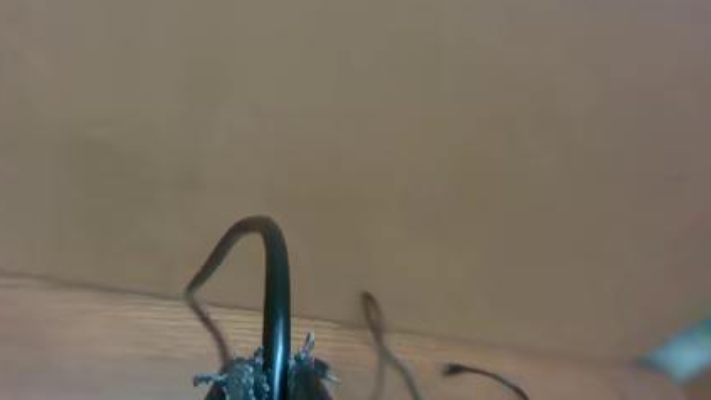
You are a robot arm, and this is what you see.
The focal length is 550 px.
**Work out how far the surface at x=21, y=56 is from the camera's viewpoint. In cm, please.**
Somewhere near 39.7 cm.

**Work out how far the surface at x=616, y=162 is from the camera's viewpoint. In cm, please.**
Somewhere near 55.3 cm.

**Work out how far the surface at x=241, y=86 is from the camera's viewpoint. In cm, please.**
Somewhere near 44.5 cm.

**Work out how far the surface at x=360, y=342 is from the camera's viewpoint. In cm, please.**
Somewhere near 66.9 cm.

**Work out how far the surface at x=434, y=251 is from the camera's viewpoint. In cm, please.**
Somewhere near 62.1 cm.

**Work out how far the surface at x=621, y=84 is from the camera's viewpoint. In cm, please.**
Somewhere near 48.8 cm.

